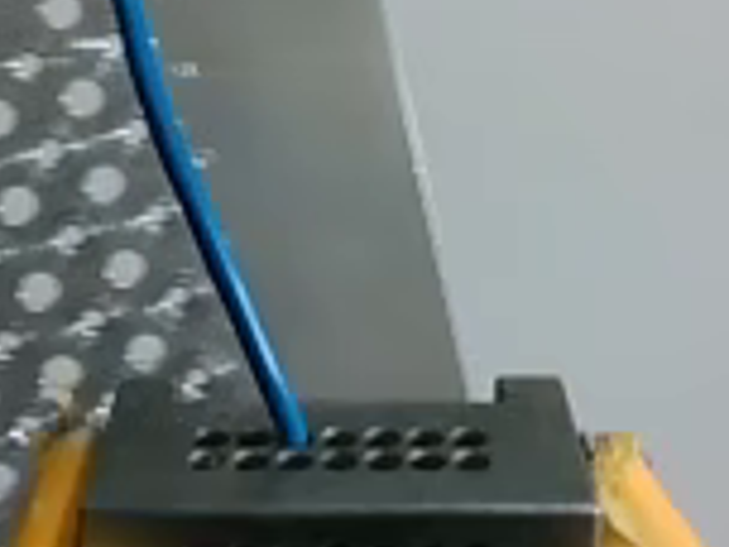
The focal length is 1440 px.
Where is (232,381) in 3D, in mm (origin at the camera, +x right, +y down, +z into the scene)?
(-31, 25, 334)

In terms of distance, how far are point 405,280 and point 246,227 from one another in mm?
40

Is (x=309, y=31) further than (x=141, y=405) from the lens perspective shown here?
Yes

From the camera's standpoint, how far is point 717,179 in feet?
1.243

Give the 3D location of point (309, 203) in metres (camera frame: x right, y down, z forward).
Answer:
(-0.013, -0.016, 0.334)

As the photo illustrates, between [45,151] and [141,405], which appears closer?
[141,405]

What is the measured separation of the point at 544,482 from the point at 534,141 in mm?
259

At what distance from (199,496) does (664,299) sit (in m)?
0.274

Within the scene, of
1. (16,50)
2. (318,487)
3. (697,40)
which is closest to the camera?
(318,487)

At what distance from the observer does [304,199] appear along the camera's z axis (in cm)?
33.3

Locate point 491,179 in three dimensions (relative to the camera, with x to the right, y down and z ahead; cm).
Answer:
(3.2, -2.4, 36.7)

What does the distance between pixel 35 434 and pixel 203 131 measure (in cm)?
7.9

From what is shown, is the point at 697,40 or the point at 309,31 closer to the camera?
the point at 309,31

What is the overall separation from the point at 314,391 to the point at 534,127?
0.297ft

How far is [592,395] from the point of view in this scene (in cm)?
36.9

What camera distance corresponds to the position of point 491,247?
1.203ft

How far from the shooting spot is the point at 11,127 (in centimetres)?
31.9

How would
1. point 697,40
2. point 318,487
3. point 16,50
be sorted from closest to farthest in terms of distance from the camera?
1. point 318,487
2. point 16,50
3. point 697,40

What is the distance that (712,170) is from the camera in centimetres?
37.9

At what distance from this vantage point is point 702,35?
37.8cm

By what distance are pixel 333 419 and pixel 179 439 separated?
0.044 ft

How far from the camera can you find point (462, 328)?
0.364 metres

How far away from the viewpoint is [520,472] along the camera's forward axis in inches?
4.66
